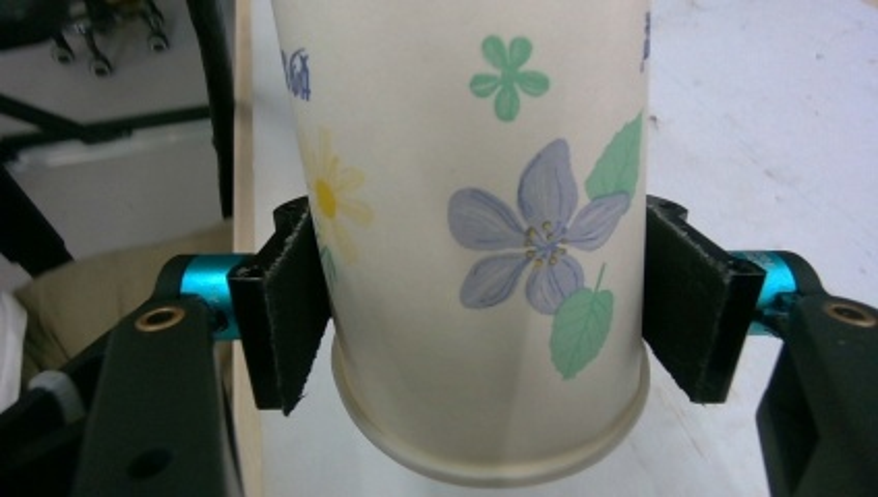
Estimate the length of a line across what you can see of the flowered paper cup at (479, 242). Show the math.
Actual size ≈ 6.0 cm
Opposite edges: (319, 242), (642, 242)
Size in pixels = 642 − 319 = 323 px
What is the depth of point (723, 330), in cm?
7.5
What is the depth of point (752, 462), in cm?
16.9
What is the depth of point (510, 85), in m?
0.06
